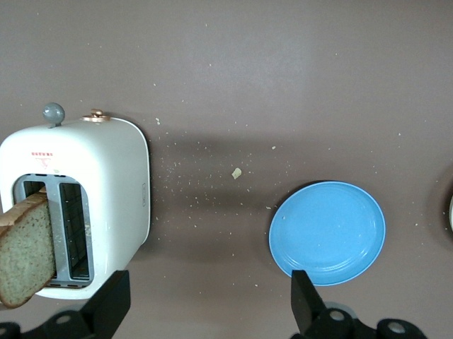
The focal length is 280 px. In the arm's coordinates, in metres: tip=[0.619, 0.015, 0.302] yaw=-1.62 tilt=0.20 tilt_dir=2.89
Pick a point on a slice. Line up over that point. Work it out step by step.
Slice: pixel (27, 259)
Where the gripper would land: (229, 158)
Offset right in the image ≈ -0.214 m
Offset up in the image ≈ -0.065 m
Image right, in the arm's axes = (cos(yaw), sin(yaw)) = (cos(-1.62), sin(-1.62)) = (-0.049, -0.999)
Image up, in the arm's axes = (-sin(yaw), cos(yaw)) = (0.999, -0.049)
Move = offset right × image right + offset up × image up = -0.214 × (-0.049, -0.999) + (-0.065) × (0.999, -0.049) = (-0.054, 0.217) m
New position = tip + move = (0.619, 0.015) + (-0.054, 0.217) = (0.565, 0.232) m
Length of the move = √((-0.054)² + 0.217²) = 0.224 m
Lined up before the move (within 0.02 m)? 0.224 ≥ 0.02, so no
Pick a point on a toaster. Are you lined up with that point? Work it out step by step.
Toaster: pixel (90, 160)
Where the gripper would land: (229, 158)
Offset right in the image ≈ -0.149 m
Offset up in the image ≈ 0.037 m
Image right, in the arm's axes = (cos(yaw), sin(yaw)) = (cos(-1.62), sin(-1.62)) = (-0.049, -0.999)
Image up, in the arm's axes = (-sin(yaw), cos(yaw)) = (0.999, -0.049)
Move = offset right × image right + offset up × image up = -0.149 × (-0.049, -0.999) + 0.037 × (0.999, -0.049) = (0.044, 0.147) m
New position = tip + move = (0.619, 0.015) + (0.044, 0.147) = (0.663, 0.162) m
Length of the move = √(0.044² + 0.147²) = 0.153 m
Lined up (within 0.02 m)? 0.153 ≥ 0.02, so no
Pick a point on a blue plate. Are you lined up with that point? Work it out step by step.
Blue plate: pixel (328, 231)
Where the gripper would land: (229, 158)
Offset right in the image ≈ 0.173 m
Offset up in the image ≈ -0.132 m
Image right, in the arm's axes = (cos(yaw), sin(yaw)) = (cos(-1.62), sin(-1.62)) = (-0.049, -0.999)
Image up, in the arm's axes = (-sin(yaw), cos(yaw)) = (0.999, -0.049)
Move = offset right × image right + offset up × image up = 0.173 × (-0.049, -0.999) + (-0.132) × (0.999, -0.049) = (-0.140, -0.166) m
New position = tip + move = (0.619, 0.015) + (-0.140, -0.166) = (0.479, -0.151) m
Length of the move = √((-0.140)² + (-0.166)²) = 0.217 m
Lined up (within 0.02 m)? 0.217 ≥ 0.02, so no
